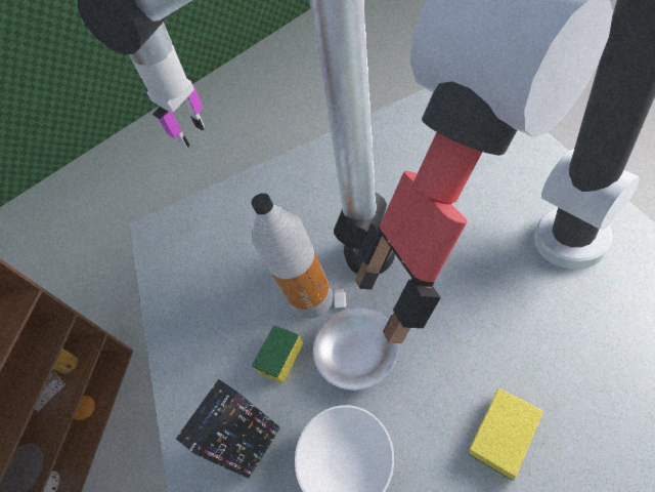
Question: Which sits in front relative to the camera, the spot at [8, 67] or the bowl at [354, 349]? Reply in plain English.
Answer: Should be the bowl at [354, 349].

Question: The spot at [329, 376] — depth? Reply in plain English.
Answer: Roughly 804 mm from the viewpoint.

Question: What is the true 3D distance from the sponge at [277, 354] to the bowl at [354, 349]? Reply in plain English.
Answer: I get 142 mm.

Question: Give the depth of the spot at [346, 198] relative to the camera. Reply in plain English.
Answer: It's about 771 mm away.

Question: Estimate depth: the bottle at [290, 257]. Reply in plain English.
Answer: I'd say 738 mm.

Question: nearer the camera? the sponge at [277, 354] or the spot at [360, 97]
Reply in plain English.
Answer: I'd say the spot at [360, 97].

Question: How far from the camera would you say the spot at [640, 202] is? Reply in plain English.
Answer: 1597 mm.

